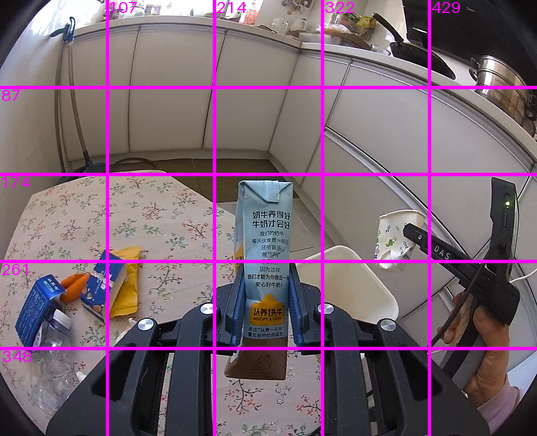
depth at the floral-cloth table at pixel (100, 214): 330 millimeters
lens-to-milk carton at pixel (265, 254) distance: 100 millimeters
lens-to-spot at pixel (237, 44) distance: 699 millimeters
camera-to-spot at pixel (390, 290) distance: 582 millimeters
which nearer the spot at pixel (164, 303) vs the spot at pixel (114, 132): The spot at pixel (164, 303)
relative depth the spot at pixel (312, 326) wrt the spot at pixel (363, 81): -500 millimeters
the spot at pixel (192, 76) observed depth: 739 millimeters
